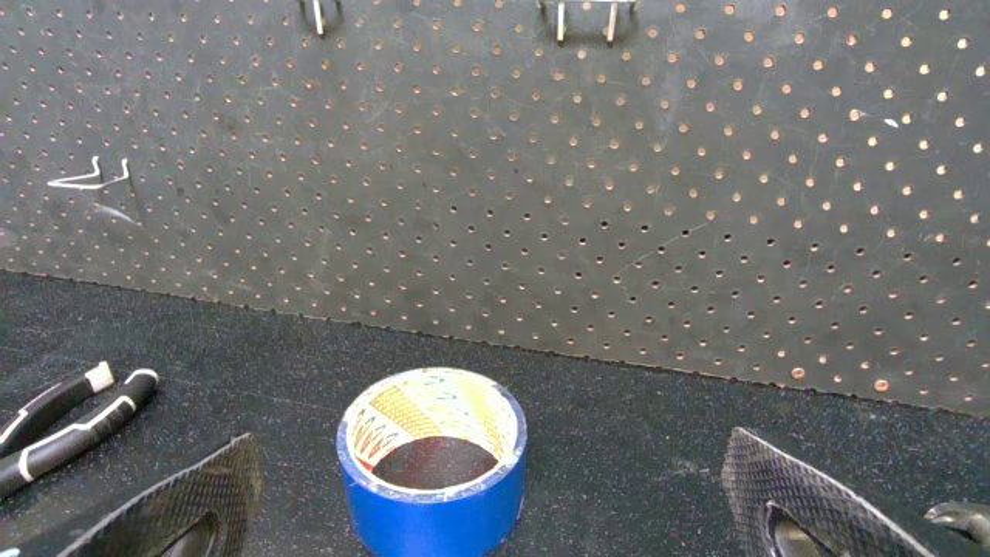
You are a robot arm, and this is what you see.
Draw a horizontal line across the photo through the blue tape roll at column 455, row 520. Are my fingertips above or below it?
above

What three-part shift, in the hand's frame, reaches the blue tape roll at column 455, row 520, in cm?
1.8 cm left, then 12.2 cm down, then 7.2 cm forward

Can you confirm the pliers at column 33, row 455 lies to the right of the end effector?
no

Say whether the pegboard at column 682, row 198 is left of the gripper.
no

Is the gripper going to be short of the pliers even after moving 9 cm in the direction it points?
yes

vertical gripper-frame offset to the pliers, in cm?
13.6 cm down

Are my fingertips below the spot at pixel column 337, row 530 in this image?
no

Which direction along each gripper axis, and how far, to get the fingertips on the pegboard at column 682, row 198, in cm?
11.4 cm right, then 2.9 cm down, then 23.0 cm forward

